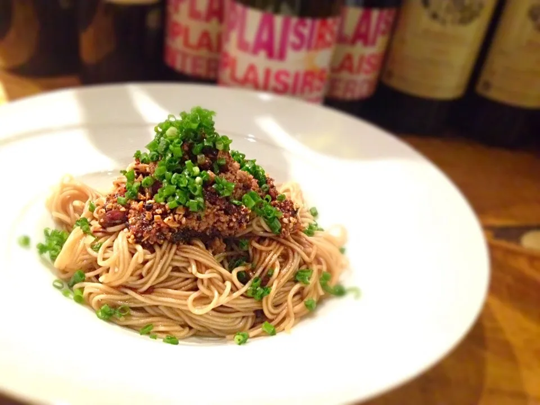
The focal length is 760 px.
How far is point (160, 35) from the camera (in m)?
0.610
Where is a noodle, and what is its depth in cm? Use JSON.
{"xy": [193, 240], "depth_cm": 39.4}
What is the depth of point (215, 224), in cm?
38.2
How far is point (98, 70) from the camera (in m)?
0.581
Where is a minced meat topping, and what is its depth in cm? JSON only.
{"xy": [194, 188], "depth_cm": 36.6}
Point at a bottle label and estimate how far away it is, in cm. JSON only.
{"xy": [360, 52], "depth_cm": 57.5}
